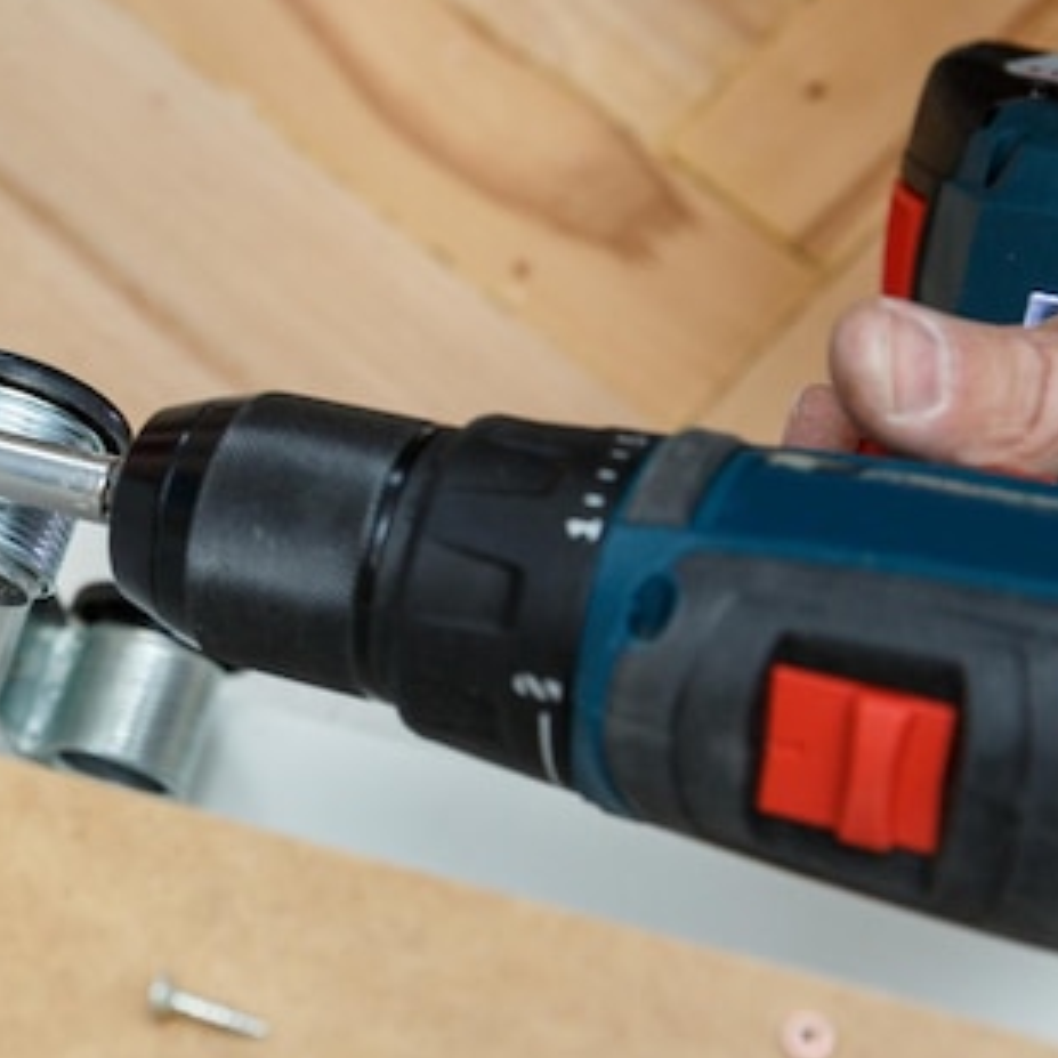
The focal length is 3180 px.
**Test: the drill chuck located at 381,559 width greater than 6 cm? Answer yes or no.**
no

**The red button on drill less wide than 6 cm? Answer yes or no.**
yes

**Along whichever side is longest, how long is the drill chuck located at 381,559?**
approximately 8.2 cm

